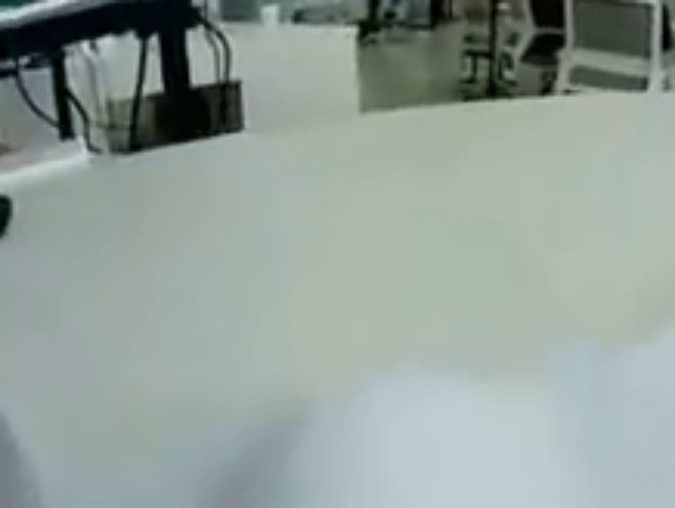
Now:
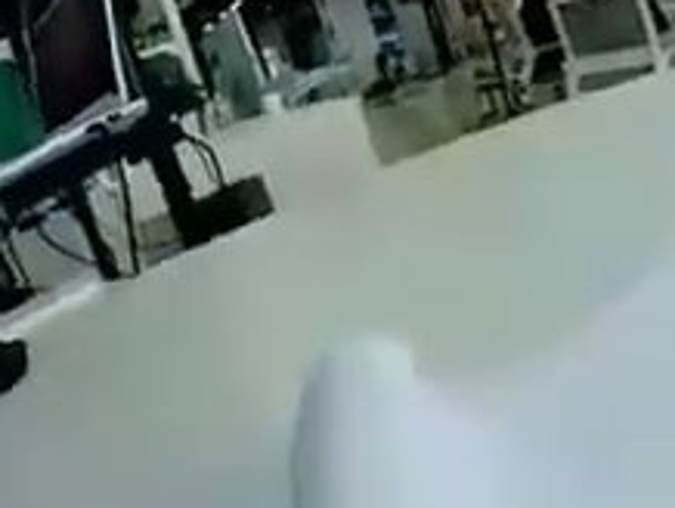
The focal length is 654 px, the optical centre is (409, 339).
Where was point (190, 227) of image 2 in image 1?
[166, 117]
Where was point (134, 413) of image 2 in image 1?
[149, 308]
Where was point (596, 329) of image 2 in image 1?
[664, 340]
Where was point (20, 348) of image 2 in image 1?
[4, 204]
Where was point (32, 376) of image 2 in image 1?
[15, 238]
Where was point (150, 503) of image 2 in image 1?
[184, 419]
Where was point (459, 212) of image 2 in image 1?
[499, 179]
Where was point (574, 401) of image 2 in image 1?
[654, 407]
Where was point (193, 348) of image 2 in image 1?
[214, 250]
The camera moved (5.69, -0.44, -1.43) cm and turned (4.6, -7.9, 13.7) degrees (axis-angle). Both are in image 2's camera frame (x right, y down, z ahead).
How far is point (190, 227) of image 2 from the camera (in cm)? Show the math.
Same point in image 1: (166, 117)
Lens distortion: too large to triangulate
Estimated depth ≈ 79.5 cm
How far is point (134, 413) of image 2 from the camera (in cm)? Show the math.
Same point in image 1: (149, 308)
Lens distortion: too large to triangulate
Estimated depth ≈ 27.8 cm
